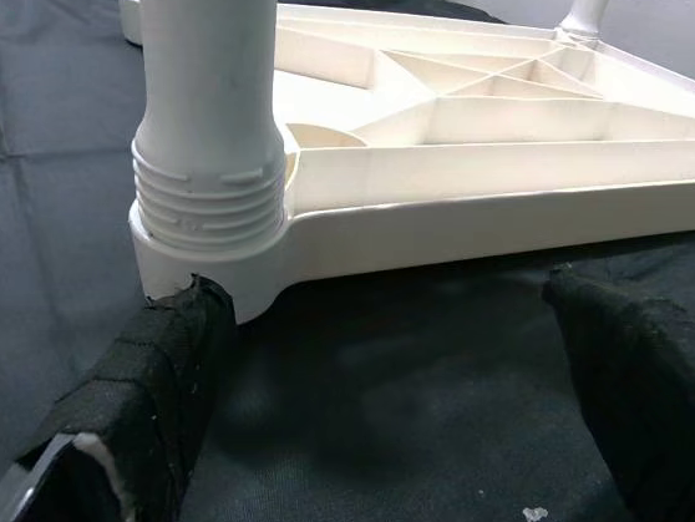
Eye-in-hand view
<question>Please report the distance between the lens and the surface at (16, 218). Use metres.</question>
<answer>around 0.239 metres</answer>
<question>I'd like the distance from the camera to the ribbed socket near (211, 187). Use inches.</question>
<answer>around 5.5 inches</answer>
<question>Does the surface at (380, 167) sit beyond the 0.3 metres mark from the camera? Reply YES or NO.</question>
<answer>NO</answer>
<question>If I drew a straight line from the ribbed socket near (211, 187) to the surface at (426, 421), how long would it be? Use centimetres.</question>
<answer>around 10.4 centimetres</answer>
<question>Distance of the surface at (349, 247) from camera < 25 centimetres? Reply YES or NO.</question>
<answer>YES</answer>
